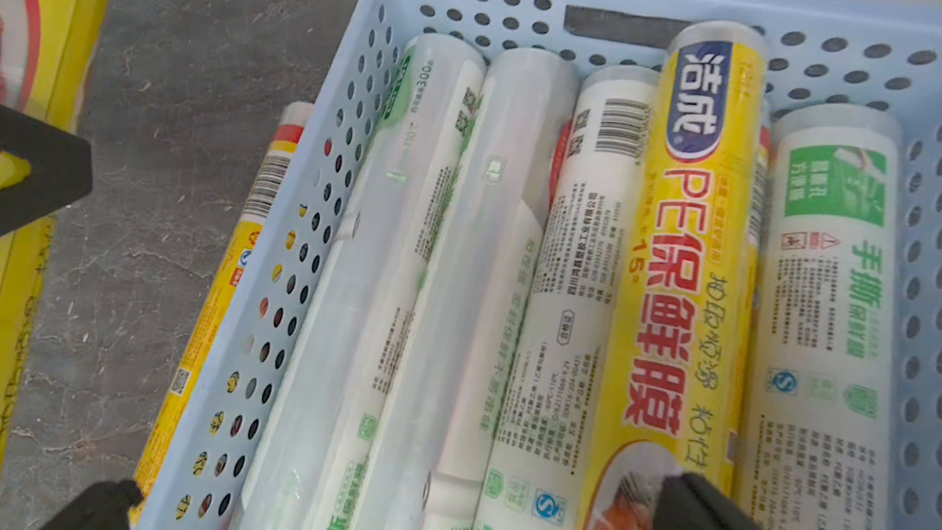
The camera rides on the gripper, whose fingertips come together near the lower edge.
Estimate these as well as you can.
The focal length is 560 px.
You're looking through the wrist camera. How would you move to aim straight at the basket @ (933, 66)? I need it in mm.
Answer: right 214 millimeters / up 37 millimeters
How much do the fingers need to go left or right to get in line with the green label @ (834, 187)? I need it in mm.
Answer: right 181 millimeters
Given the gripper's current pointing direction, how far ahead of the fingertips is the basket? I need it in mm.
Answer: 159 millimeters
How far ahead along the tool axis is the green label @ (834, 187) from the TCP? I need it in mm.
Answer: 146 millimeters
